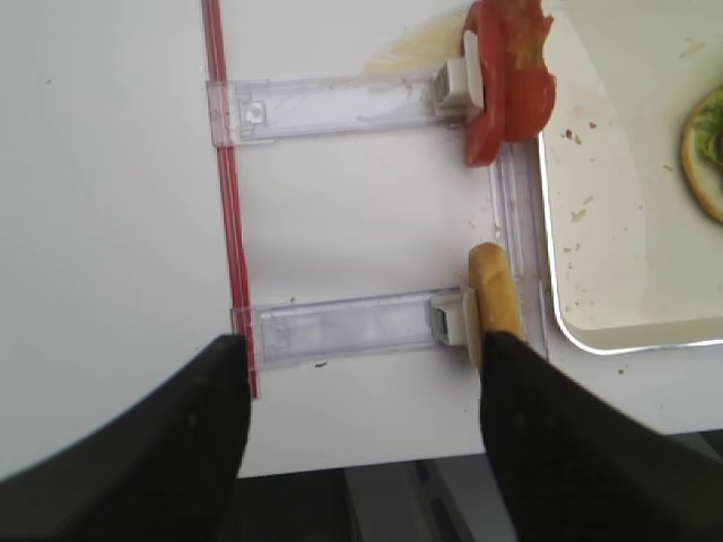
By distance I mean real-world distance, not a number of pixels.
The distance from pixel (220, 475) to pixel (286, 239) is 24 centimetres.
From where the picture was taken, pixel (288, 138) is about 34 centimetres away.
The photo places pixel (333, 281) at a depth of 34 centimetres.
